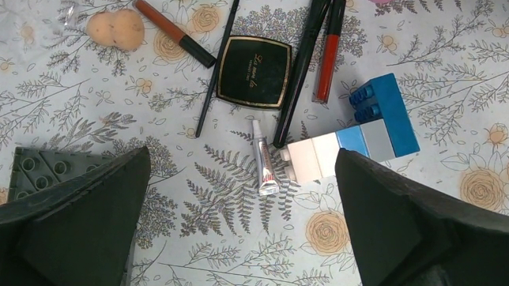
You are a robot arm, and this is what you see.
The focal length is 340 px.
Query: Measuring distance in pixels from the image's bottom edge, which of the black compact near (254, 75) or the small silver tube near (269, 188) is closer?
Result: The small silver tube.
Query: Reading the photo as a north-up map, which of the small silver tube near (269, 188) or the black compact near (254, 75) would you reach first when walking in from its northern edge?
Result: The black compact.
